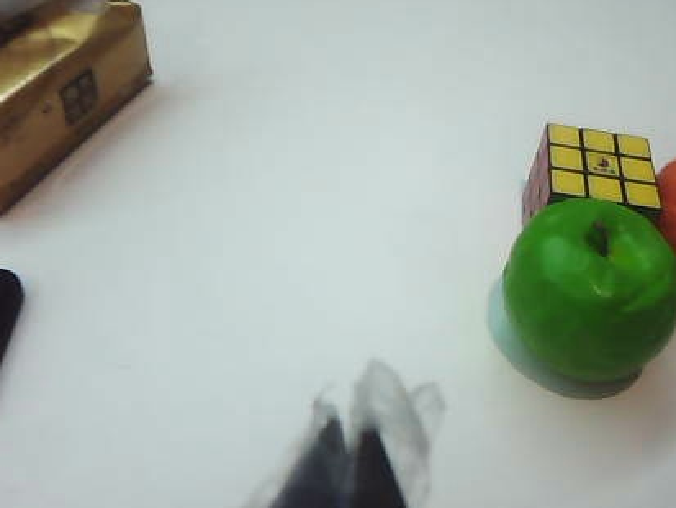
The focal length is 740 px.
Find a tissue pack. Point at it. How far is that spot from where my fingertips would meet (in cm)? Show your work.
Where the fingertips would meet: pixel (347, 452), depth ≈ 9.5 cm
Tissue pack: pixel (10, 95), depth ≈ 36.7 cm
Forward = object depth − fingertip depth = 36.7 − 9.5 = 27.2 cm
Right of the fingertips ≈ -19.1 cm
Down from the fingertips ≈ -6.7 cm
Straight-line distance = √(forward² + right² + down²) = √(27.2² + (-19.1)² + (-6.7)²) = 33.9 cm
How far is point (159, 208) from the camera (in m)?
0.401
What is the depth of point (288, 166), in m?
0.438
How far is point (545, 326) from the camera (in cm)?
32.2
